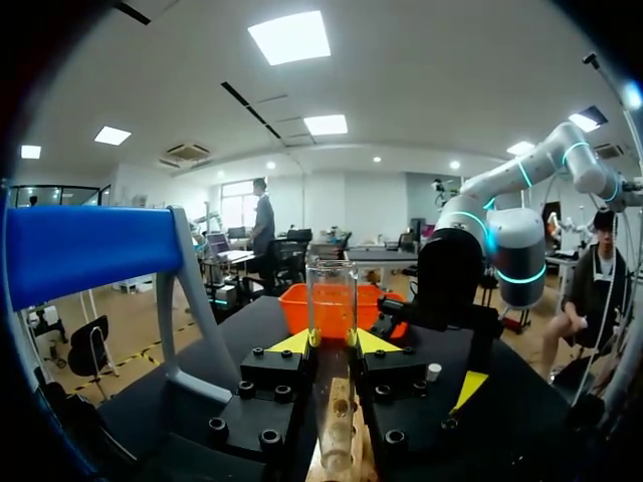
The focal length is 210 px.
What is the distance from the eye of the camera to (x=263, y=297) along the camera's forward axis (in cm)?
72.0

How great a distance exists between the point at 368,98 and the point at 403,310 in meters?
2.789

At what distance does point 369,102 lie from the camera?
2.242 meters

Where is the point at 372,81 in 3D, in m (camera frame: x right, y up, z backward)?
(0.442, 1.886, -1.783)

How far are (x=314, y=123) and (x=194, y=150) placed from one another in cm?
233.5

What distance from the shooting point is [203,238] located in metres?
2.399

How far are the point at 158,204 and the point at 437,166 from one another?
6.466m

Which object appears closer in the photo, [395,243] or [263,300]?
[263,300]

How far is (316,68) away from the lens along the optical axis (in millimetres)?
1565

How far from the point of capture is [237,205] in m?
5.586

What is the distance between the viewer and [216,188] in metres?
5.546

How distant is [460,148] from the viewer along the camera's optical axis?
326.3 centimetres

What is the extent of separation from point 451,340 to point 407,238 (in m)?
4.455

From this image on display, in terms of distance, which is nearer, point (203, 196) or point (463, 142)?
point (463, 142)

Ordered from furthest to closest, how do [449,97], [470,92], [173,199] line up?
[173,199], [449,97], [470,92]

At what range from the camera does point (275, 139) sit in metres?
3.272

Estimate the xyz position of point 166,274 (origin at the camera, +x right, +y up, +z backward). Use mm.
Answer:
(-203, -28, -202)
